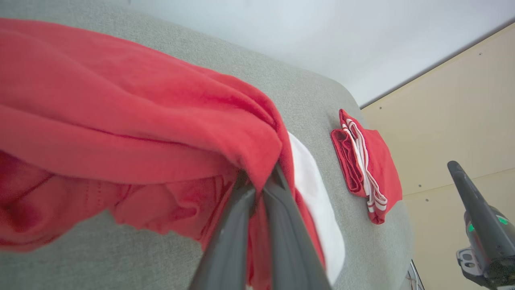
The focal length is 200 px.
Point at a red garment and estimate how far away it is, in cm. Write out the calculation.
Location: (369, 169)
Endpoints: (347, 114), (385, 213)
Apparent span = √((385 - 347)² + (213 - 114)²) = 106 px
True span ≈ 16.8 cm
Depth = focal length × true span / apparent span = 200 × 16.8 / 106 = 31.7 cm
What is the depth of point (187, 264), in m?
0.134
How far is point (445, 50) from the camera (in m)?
0.870
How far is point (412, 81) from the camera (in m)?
1.004
